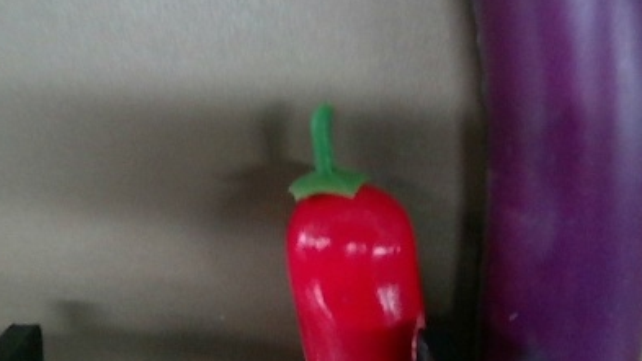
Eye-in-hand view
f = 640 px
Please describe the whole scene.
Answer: A glossy red chili with a green stem lies on a plain greyish-brown surface. To its right is part of a shiny purple object resembling an eggplant, and dark parts are visible at the bottom edge of the view. Soft shadows fall across the surface.
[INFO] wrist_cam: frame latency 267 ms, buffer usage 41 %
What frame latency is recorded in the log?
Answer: The recorded frame latency is 267 ms.
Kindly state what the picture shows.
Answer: The picture shows a close view of a shiny red chili beside a purple eggplant on a plain surface.
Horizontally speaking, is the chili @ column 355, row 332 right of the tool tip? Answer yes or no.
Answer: yes
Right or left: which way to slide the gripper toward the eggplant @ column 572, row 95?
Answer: right
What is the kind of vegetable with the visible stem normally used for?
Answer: It is normally used to add heat and flavour to food.
